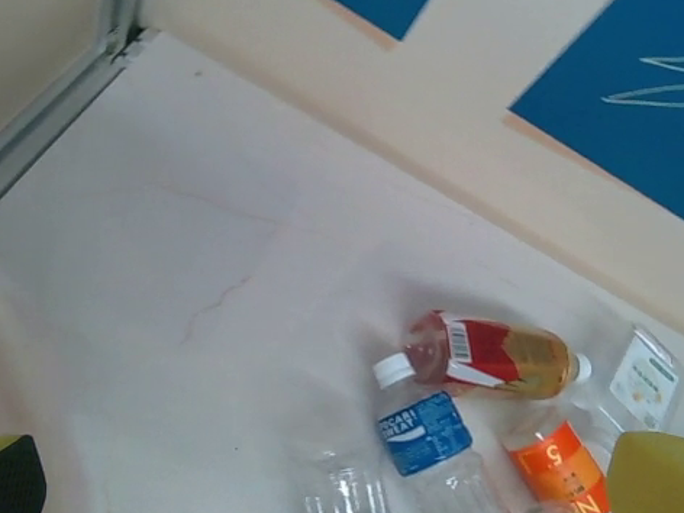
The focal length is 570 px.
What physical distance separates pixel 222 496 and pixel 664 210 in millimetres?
512

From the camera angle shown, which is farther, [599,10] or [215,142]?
[215,142]

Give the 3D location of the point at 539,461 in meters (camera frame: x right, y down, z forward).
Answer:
(0.162, 0.168, 0.476)

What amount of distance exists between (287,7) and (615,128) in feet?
1.097

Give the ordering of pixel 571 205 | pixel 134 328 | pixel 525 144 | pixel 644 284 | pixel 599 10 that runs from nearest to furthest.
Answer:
pixel 134 328 < pixel 599 10 < pixel 525 144 < pixel 571 205 < pixel 644 284

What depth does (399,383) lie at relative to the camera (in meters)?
0.460

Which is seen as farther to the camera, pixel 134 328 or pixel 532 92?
pixel 532 92

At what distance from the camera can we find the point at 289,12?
55.3 cm

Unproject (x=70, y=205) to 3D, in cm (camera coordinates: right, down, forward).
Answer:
(-22.4, -4.2, 45.7)

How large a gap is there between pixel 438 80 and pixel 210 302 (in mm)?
308

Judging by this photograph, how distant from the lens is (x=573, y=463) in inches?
18.66

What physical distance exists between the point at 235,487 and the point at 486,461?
0.228 metres

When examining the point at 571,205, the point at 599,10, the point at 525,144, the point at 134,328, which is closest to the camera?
the point at 134,328

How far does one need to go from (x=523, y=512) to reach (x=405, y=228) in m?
0.286

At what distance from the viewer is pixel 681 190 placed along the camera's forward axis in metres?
0.578

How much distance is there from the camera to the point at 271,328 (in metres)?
0.482

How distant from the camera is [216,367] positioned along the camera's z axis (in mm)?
445

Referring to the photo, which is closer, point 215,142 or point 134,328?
point 134,328

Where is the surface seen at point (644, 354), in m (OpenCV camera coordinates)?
(0.305, 0.099, 0.590)

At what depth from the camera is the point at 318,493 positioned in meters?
0.401

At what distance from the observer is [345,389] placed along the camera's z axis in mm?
483

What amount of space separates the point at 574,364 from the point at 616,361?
58mm

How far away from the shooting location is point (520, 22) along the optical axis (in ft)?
1.637
